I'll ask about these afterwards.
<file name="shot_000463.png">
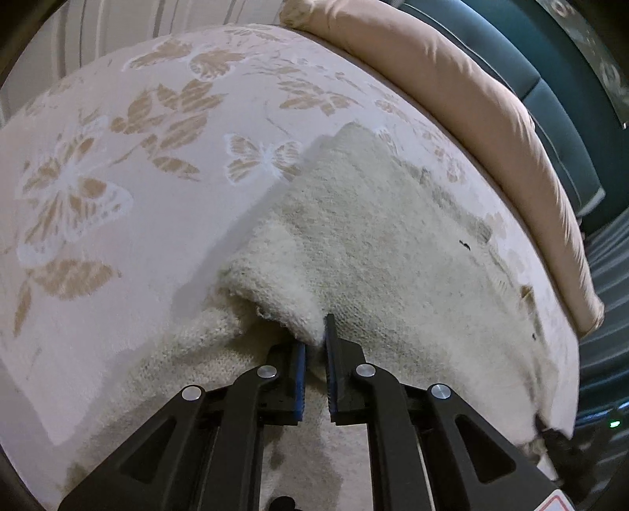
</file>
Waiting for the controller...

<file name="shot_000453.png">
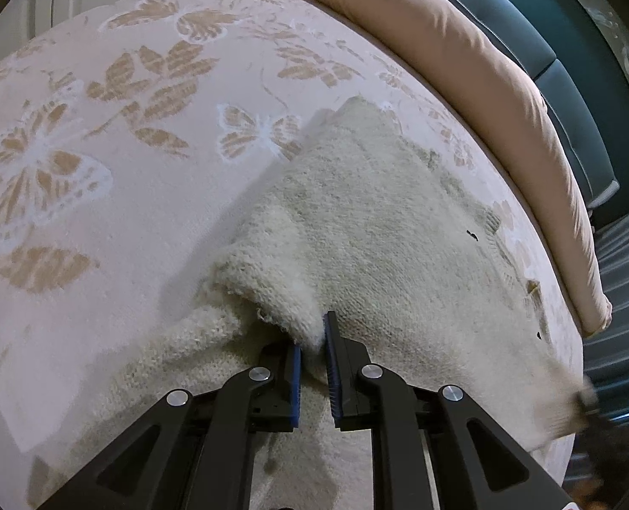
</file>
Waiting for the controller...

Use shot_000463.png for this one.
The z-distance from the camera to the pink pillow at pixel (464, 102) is fourteen inches.
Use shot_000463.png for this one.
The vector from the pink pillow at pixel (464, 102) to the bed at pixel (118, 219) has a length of twenty-three inches.
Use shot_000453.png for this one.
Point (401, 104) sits ten inches from the camera.
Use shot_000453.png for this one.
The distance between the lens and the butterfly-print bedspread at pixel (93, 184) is three inches.
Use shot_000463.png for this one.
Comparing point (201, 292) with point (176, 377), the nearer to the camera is point (176, 377).
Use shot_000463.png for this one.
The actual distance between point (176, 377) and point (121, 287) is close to two inches.
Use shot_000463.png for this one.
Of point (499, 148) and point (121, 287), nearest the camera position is point (121, 287).
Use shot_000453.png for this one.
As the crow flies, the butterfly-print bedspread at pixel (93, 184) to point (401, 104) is twelve inches.
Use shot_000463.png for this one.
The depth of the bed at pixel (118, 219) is four inches.
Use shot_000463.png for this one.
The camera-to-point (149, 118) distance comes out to five inches.
